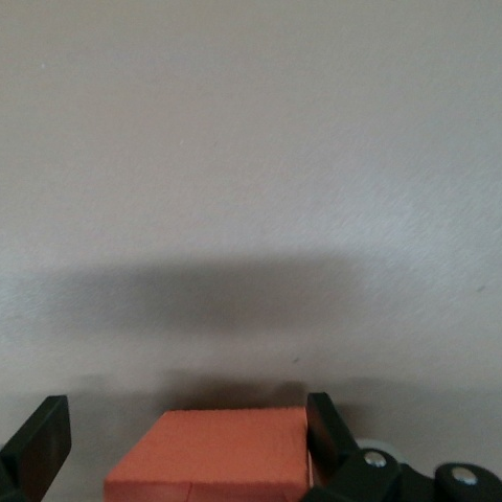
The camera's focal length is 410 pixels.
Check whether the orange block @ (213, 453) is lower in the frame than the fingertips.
Yes.

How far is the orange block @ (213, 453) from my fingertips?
~1.5in.

